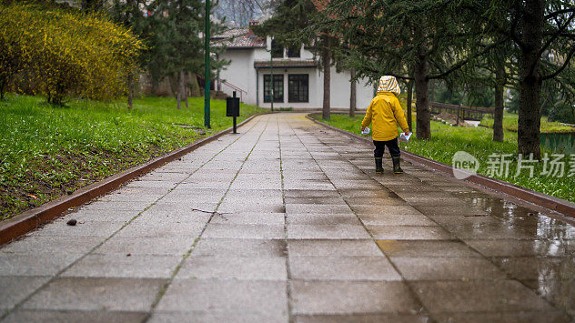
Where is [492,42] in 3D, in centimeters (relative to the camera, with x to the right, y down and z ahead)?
(555, -322, 1305)

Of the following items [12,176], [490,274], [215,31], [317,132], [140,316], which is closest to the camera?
[140,316]

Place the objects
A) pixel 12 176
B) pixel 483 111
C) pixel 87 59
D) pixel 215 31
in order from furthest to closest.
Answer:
1. pixel 483 111
2. pixel 215 31
3. pixel 87 59
4. pixel 12 176

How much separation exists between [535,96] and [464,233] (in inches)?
294

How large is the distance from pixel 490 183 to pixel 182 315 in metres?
6.49

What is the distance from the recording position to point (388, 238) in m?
4.87

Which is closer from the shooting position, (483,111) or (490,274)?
(490,274)

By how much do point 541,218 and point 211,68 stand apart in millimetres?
27323

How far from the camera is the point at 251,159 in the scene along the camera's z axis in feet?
37.9

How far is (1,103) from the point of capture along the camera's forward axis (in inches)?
503

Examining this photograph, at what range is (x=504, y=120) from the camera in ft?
130

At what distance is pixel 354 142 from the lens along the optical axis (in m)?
17.0

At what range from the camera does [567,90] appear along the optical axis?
13.7 metres

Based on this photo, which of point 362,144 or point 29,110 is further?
point 362,144

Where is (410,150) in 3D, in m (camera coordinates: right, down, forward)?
(3.29, -0.29, 12.87)

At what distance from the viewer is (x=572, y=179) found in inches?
326

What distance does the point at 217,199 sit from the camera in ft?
22.2

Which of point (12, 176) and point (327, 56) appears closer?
point (12, 176)

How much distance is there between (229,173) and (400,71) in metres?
9.66

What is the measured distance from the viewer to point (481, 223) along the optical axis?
5.61 meters

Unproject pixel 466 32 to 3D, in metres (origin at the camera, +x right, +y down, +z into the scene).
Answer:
(4.11, -2.97, 11.09)

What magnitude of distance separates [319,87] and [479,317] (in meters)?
47.8

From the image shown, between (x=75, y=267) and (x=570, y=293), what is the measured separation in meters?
3.76
